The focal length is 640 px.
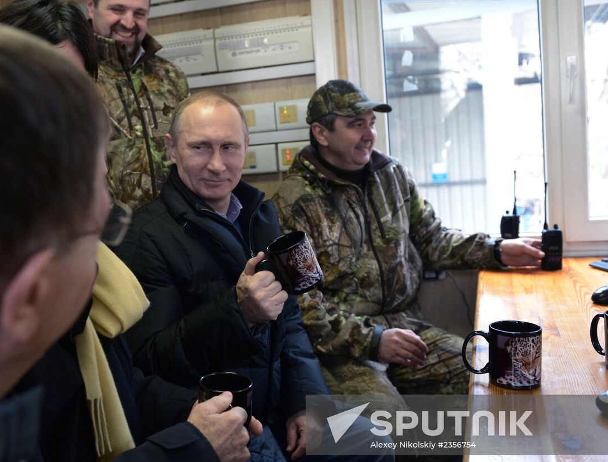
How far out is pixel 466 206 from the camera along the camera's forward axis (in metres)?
2.95

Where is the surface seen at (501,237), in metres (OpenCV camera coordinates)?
(0.84, 0.03, 2.74)

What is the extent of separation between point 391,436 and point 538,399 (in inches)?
38.8

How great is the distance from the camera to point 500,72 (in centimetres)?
283

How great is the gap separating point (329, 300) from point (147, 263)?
88 cm

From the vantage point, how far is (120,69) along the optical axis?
2.36m

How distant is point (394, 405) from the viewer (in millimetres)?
2040

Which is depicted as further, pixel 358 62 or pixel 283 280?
pixel 358 62

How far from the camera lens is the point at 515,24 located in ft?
9.17

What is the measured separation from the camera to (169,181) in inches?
72.1

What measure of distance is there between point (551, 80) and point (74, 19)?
205 centimetres

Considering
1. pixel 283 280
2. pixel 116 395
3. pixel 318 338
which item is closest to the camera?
pixel 116 395

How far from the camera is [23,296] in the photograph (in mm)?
475

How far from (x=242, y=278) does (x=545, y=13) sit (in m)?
1.98

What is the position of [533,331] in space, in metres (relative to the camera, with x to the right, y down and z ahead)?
(0.43, 0.19, 1.20)

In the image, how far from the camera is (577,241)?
9.15 ft

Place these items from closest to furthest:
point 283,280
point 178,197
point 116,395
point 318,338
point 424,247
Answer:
point 116,395 < point 283,280 < point 178,197 < point 318,338 < point 424,247

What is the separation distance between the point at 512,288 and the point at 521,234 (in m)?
0.79

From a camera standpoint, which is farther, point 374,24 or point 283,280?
point 374,24

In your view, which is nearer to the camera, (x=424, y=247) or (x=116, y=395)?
(x=116, y=395)

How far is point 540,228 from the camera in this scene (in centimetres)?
286

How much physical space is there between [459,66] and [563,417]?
212cm

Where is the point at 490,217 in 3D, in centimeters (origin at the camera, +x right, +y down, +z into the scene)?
(85, -6, 293)
